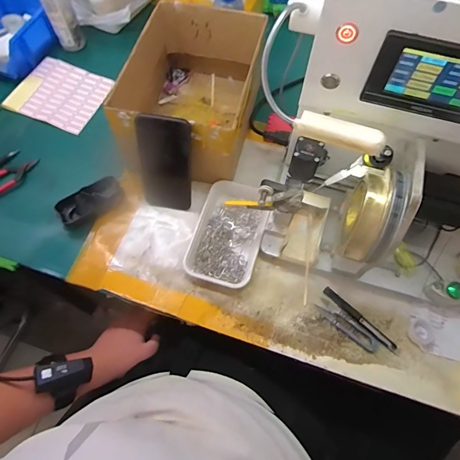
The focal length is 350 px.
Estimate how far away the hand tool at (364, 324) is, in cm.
50.6
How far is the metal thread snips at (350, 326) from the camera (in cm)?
50.5
